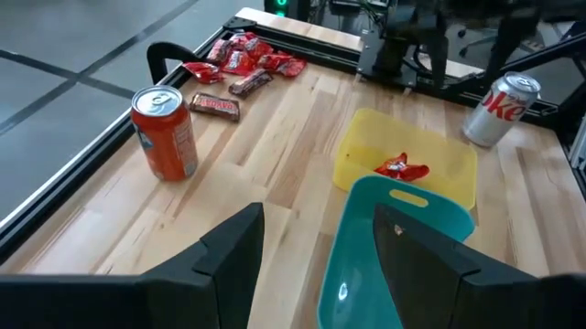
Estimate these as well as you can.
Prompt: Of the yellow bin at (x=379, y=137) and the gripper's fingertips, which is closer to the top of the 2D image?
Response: the yellow bin at (x=379, y=137)

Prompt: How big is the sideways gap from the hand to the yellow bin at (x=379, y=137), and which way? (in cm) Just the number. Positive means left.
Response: -12.7

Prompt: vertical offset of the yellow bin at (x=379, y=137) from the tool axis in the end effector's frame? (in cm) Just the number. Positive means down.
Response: 6.5

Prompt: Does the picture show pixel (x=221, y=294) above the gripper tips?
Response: no

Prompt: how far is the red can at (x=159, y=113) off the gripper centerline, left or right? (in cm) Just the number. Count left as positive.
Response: 16.1

